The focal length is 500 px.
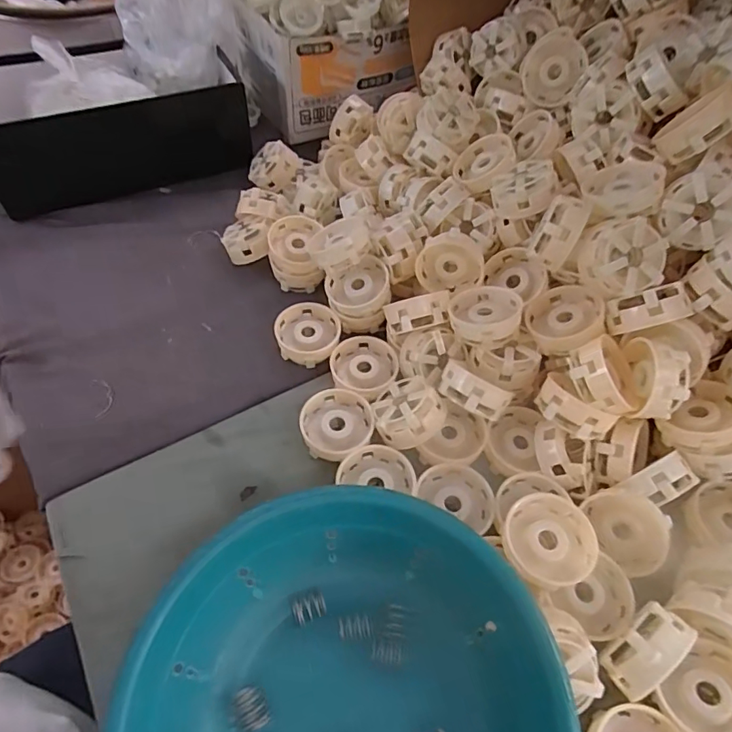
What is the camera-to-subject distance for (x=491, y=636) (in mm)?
362

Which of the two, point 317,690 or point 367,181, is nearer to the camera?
point 317,690

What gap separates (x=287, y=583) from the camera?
15.13 inches

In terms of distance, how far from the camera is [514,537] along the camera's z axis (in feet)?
1.278

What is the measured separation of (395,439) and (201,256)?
1.144 ft

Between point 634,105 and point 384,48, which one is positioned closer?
point 634,105

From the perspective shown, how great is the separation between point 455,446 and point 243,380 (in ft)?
0.723

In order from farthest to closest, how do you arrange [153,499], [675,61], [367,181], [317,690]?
1. [367,181]
2. [675,61]
3. [153,499]
4. [317,690]

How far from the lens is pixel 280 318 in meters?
0.528

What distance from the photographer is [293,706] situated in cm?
36.6

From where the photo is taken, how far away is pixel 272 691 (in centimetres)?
36.9

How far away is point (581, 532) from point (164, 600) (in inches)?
12.15

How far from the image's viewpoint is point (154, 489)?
0.441 metres

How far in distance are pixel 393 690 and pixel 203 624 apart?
0.150 meters

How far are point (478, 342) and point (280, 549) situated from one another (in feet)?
0.808

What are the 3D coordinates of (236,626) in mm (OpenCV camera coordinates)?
(-96, 192, 366)

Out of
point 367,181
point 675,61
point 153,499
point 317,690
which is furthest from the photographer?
point 367,181

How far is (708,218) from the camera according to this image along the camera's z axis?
1.382ft

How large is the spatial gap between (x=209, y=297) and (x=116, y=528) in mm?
265

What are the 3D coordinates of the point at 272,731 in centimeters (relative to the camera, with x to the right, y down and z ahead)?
(-6.7, 26.1, 35.6)

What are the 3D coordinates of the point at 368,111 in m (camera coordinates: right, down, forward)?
(0.003, -0.341, 0.666)

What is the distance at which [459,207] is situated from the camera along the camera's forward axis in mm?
531

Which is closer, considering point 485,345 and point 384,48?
point 485,345
